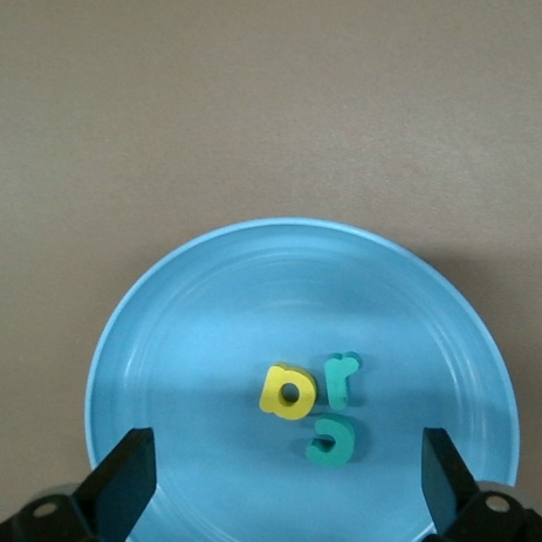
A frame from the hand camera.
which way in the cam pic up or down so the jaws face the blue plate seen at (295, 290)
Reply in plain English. Up.
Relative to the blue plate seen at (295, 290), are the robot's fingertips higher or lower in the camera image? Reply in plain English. In the camera image, the robot's fingertips appear lower than the blue plate seen at (295, 290).
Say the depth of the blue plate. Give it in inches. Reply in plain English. I'd estimate 8.6 inches.
